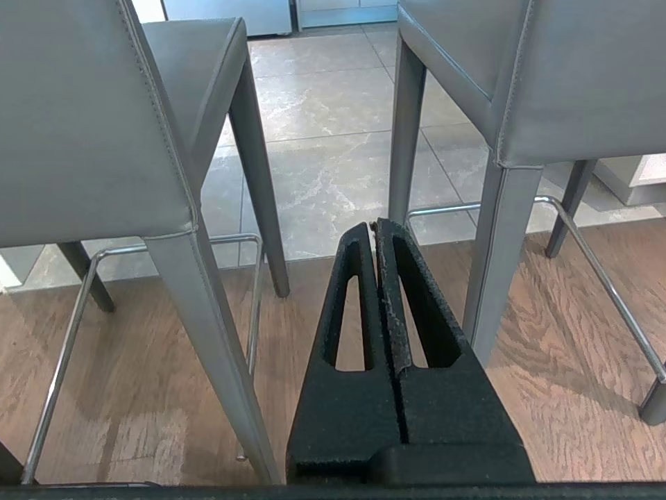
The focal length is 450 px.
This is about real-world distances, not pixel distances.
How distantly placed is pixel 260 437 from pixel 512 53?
0.54m

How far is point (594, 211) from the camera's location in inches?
46.73

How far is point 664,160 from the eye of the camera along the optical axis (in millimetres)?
1110

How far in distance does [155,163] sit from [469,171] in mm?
1203

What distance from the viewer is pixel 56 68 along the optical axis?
25.0 centimetres

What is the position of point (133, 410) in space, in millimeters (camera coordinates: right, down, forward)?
(-374, 302, 841)

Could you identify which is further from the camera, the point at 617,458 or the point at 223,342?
the point at 617,458

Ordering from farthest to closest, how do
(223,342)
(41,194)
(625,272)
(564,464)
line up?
(625,272)
(564,464)
(223,342)
(41,194)

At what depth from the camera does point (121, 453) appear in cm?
78.3

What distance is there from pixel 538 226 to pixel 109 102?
1.13 metres

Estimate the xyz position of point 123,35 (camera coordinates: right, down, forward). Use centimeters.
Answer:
(-11.7, -12.0, 24.9)

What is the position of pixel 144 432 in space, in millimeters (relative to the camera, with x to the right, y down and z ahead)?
(-340, 330, 809)

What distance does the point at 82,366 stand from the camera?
3.012 feet

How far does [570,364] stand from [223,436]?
674 mm

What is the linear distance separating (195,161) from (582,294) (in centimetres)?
93.2

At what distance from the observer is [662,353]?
2.829 feet

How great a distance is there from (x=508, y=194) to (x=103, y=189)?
1.126 feet

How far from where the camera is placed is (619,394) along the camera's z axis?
80.7 cm

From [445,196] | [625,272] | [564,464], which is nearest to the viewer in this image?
[564,464]

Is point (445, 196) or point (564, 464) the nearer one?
point (564, 464)

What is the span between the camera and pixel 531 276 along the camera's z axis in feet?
3.38

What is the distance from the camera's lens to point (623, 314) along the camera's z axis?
0.77m

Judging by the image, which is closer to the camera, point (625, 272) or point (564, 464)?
point (564, 464)
